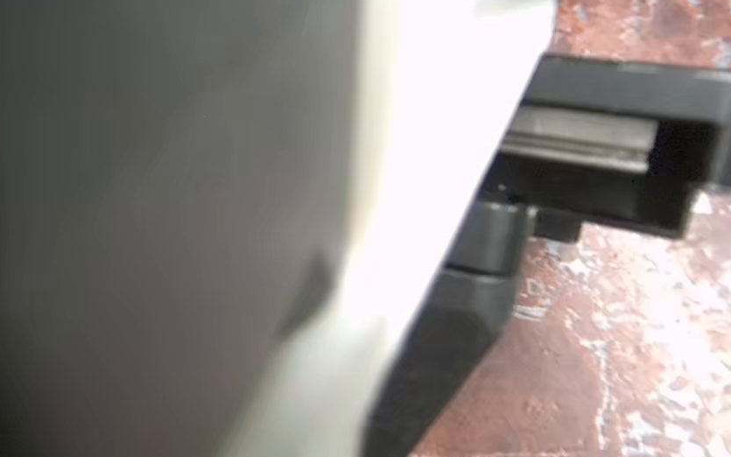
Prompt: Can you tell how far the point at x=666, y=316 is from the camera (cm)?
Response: Around 16.2 centimeters.

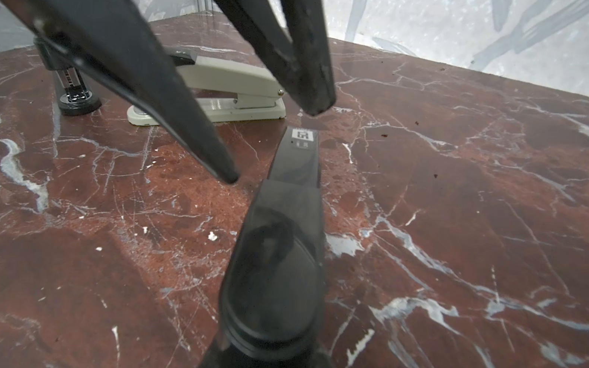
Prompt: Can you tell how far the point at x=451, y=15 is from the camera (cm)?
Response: Around 41.1 centimeters.

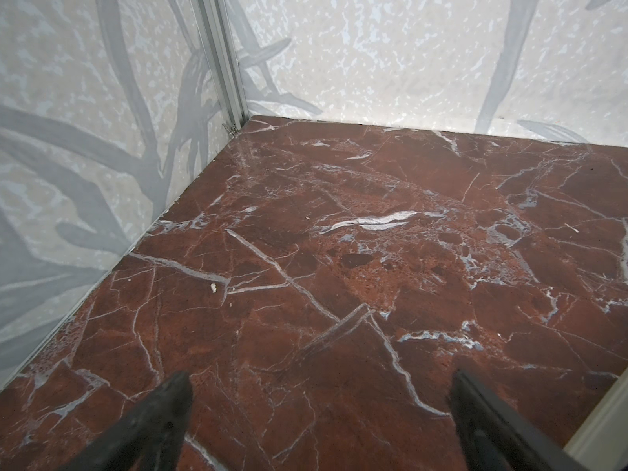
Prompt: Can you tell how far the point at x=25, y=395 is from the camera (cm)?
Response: Around 17.6 centimeters.

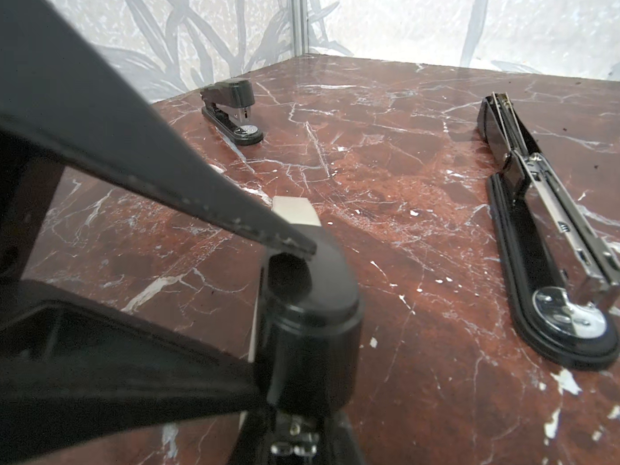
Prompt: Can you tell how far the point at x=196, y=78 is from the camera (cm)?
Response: Around 60.9 centimeters.

